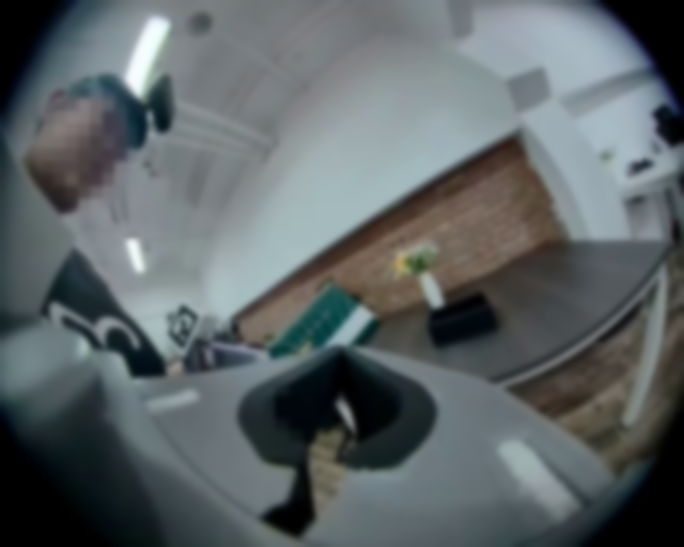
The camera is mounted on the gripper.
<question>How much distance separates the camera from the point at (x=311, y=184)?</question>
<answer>1.20 m</answer>
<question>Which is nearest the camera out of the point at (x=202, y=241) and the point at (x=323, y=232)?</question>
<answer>the point at (x=323, y=232)</answer>
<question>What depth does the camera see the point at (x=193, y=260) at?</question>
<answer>2.76 m</answer>
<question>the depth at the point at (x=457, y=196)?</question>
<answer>0.82 m</answer>
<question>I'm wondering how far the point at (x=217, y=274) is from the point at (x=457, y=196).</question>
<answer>3.39 m</answer>
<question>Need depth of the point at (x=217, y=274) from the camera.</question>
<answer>2.44 m</answer>
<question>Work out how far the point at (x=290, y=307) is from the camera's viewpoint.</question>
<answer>1.71 m</answer>
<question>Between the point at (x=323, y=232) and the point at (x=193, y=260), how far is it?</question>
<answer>3.45 m</answer>
